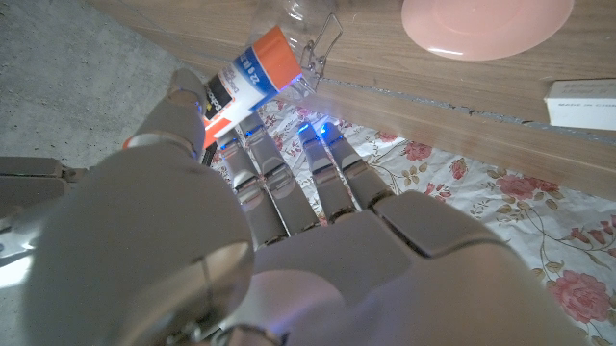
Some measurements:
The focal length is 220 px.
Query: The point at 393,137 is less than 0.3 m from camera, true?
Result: no
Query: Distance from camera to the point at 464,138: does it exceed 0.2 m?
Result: yes
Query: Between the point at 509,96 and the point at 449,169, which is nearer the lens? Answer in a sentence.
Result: From the camera's viewpoint, the closer of the point at 449,169 and the point at 509,96 is the point at 509,96.
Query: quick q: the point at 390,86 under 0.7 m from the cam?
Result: yes
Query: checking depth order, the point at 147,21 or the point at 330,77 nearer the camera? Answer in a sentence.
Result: In the depth comparison of the point at 147,21 and the point at 330,77, the closer one is the point at 330,77.
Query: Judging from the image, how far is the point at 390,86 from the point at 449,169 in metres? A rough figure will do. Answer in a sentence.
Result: A string stretched from the point at 390,86 to the point at 449,169 would measure 0.31 m.
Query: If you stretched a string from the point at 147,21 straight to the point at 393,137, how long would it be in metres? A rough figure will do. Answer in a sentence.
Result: The point at 147,21 and the point at 393,137 are 0.66 m apart.
